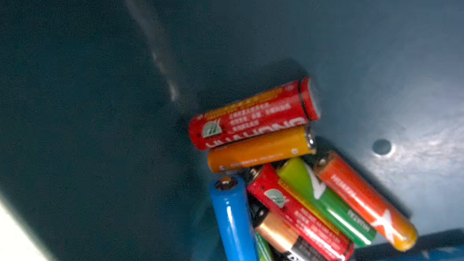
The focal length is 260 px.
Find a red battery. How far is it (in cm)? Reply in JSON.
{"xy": [283, 108], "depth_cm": 8.7}
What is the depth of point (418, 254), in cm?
10.4
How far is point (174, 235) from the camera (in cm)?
9.2
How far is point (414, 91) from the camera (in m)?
0.081
